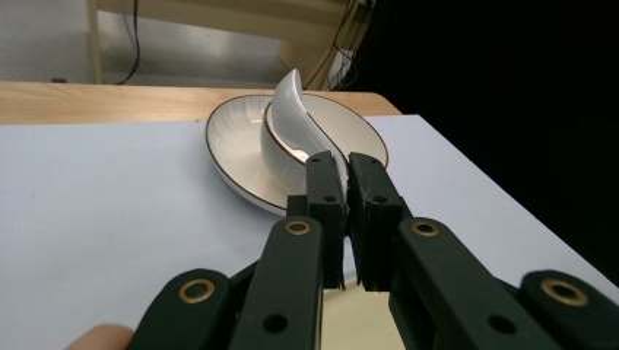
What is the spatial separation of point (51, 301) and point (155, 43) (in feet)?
6.41

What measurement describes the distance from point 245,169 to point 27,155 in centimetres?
17.0

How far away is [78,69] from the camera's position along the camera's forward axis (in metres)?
1.39

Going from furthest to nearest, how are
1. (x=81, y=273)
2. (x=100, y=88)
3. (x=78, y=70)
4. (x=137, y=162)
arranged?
(x=78, y=70)
(x=100, y=88)
(x=137, y=162)
(x=81, y=273)

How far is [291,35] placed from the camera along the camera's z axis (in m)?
1.59

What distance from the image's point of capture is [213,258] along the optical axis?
9.27 inches

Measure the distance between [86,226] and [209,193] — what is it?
0.09m

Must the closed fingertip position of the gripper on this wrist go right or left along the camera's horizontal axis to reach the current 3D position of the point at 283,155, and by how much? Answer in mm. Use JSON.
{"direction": "left", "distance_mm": 29}

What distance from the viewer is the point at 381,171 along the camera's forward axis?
99 millimetres

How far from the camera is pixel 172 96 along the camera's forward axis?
400 mm

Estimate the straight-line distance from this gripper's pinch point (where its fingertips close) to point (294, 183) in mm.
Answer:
141

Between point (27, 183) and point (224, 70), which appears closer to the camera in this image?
point (27, 183)

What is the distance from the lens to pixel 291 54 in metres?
2.13

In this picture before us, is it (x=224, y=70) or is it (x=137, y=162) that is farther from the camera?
(x=224, y=70)

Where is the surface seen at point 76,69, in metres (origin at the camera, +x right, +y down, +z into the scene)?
(-1.027, -0.468, 1.385)

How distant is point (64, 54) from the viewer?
4.685 ft

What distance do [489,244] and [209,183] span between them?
31.9 centimetres

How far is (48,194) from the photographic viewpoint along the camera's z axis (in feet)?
0.74

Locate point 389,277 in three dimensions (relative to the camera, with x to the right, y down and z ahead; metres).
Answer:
(0.021, 0.028, 0.086)

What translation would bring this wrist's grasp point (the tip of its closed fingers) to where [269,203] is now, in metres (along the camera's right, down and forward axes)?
(-0.042, 0.020, 0.140)

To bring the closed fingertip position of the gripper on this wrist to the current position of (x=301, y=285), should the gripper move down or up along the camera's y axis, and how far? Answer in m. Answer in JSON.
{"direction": "down", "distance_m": 0.018}

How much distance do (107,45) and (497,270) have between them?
6.082ft

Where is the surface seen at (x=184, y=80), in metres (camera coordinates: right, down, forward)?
(-0.642, -0.486, 1.623)

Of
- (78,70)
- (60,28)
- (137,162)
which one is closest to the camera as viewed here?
(137,162)

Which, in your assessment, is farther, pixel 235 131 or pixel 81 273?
pixel 235 131

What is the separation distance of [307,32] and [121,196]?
155.8 cm

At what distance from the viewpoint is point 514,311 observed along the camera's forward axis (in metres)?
0.05
